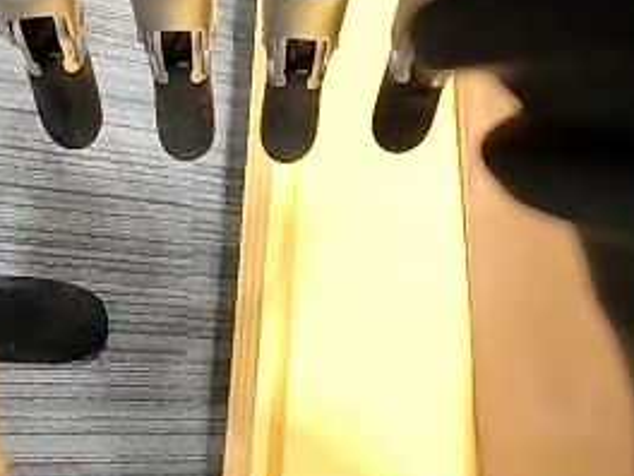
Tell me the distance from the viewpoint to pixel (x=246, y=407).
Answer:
425 mm or so.
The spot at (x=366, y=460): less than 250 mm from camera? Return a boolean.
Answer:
false
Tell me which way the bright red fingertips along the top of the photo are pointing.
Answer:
They're black, not red, and point down
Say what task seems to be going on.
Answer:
Unclear; perhaps reaching toward a surface
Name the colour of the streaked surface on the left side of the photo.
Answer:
Grey
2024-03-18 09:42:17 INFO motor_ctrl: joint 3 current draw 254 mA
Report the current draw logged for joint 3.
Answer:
254 mA
